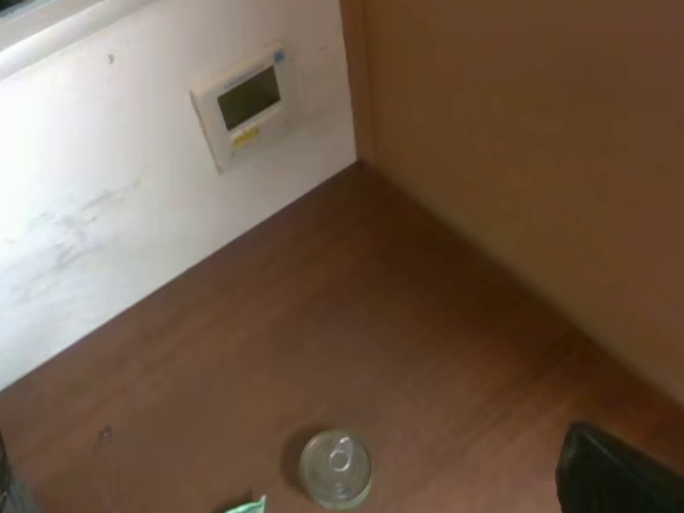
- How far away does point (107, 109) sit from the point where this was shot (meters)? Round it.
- I'd say 0.53 meters.
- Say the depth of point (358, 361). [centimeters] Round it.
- The camera is 67 centimeters from point (358, 361).
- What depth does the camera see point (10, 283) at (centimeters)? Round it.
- Roughly 58 centimeters from the viewpoint.
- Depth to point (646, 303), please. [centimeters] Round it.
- The camera is 57 centimeters from point (646, 303).
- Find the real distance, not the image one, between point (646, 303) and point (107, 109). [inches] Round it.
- Roughly 23 inches in a straight line.
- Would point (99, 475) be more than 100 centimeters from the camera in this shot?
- No
